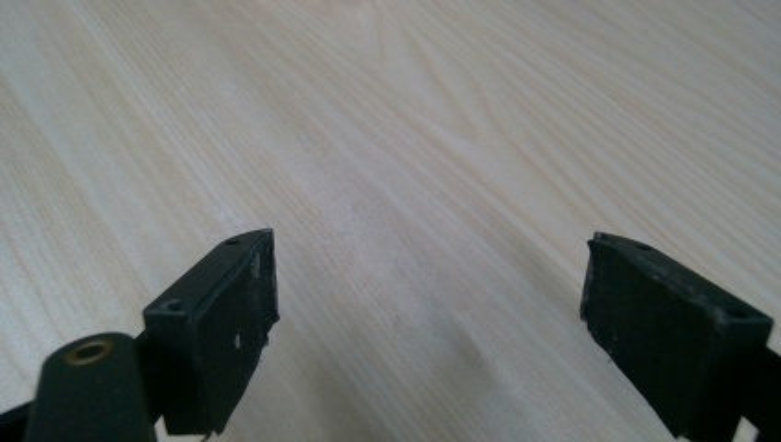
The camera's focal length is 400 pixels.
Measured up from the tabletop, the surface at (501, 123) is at 0 mm.
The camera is 129 mm above the tabletop.
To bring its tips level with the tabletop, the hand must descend 26 mm.
